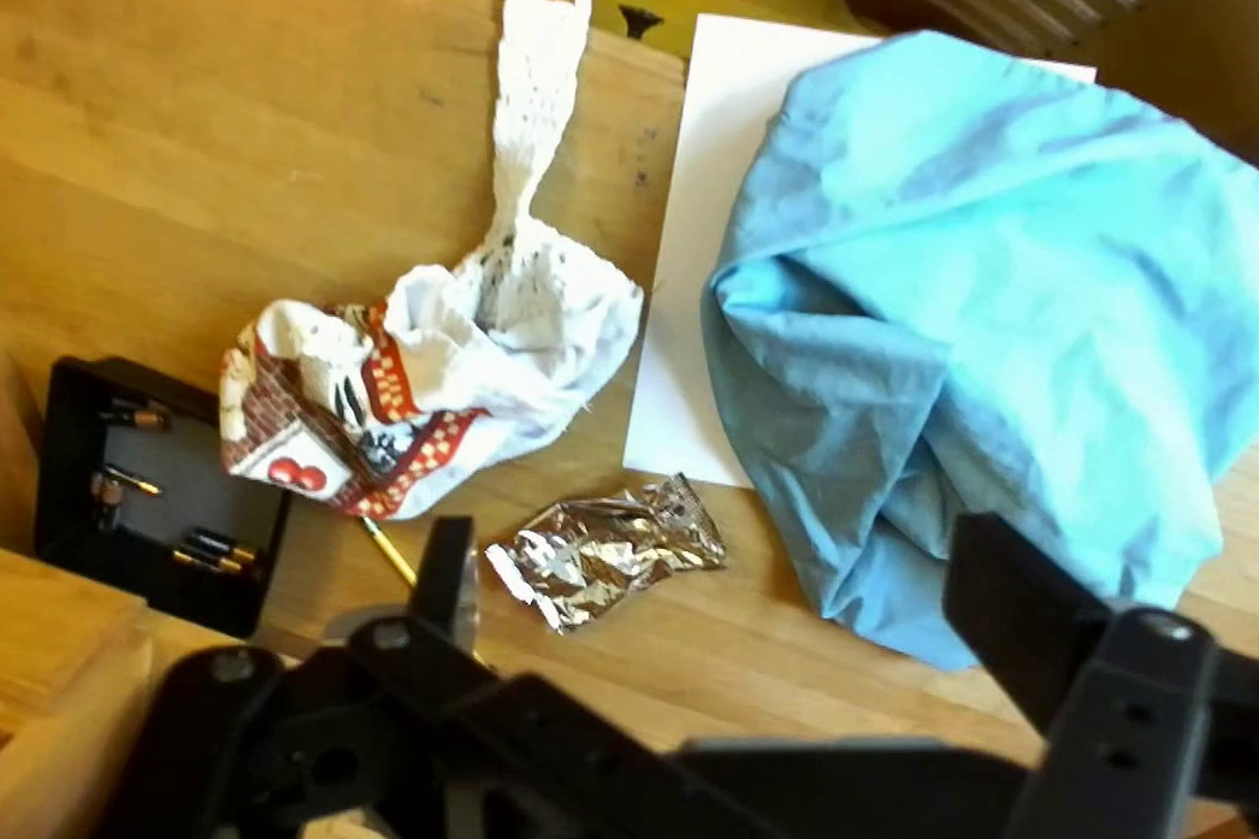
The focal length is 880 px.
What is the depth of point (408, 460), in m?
0.55
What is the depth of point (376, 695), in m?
0.11
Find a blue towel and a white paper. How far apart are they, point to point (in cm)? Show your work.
Blue towel: at (1051, 302), depth ≈ 45.0 cm
White paper: at (726, 143), depth ≈ 49.8 cm
Difference across the image ≈ 18.4 cm
Depth difference = 49.8 - 45.0 = 4.8 cm
Straight-line distance = √(difference across the image² + depth difference²) = √(18.4² + 4.8²) = 19.0 cm
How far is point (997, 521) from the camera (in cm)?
14.8
